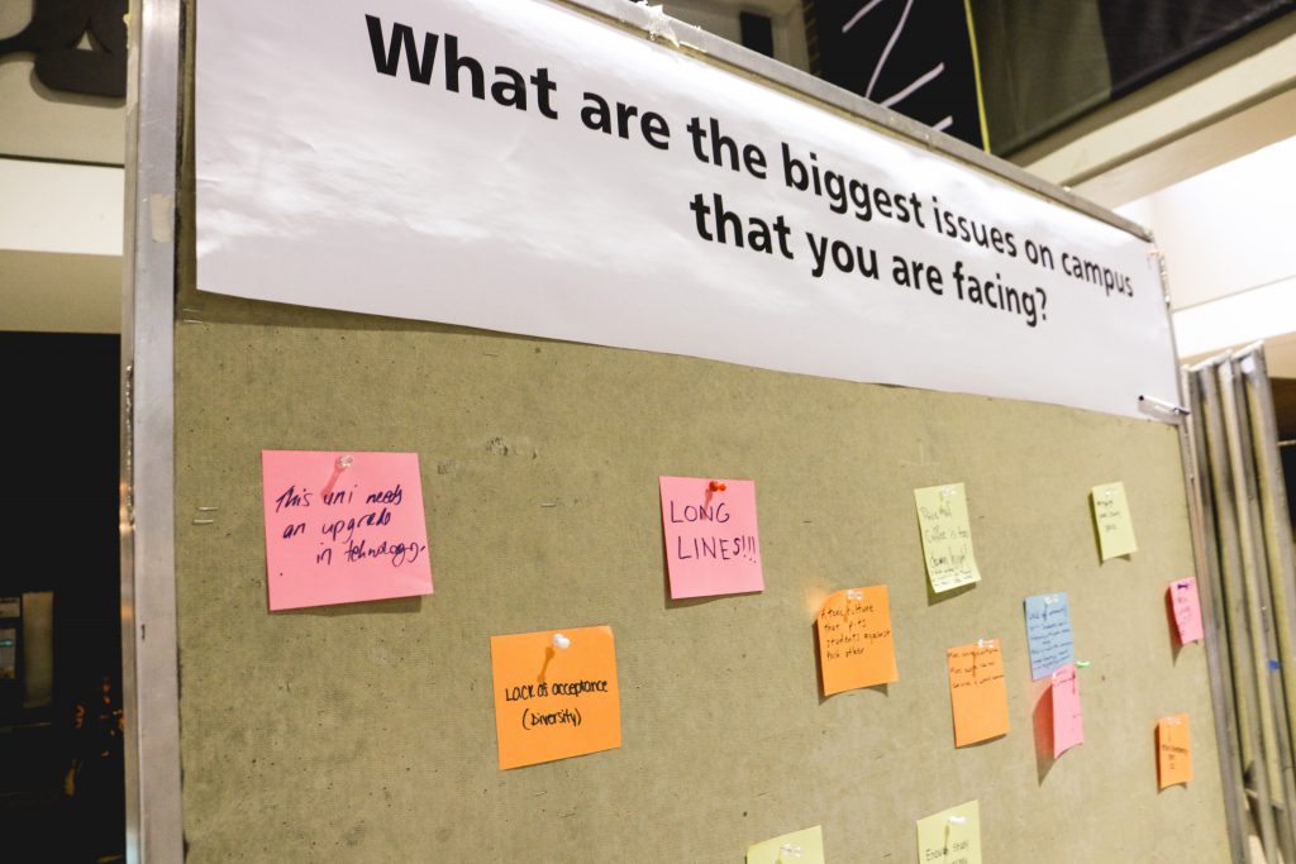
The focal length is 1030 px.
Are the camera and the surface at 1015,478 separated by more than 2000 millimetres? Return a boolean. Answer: false
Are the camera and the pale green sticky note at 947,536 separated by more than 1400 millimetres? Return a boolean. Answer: false
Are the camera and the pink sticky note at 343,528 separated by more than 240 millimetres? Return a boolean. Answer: true
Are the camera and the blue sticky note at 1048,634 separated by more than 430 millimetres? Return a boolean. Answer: true
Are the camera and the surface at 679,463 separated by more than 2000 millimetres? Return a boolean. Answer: false
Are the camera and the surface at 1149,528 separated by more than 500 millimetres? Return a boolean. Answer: true
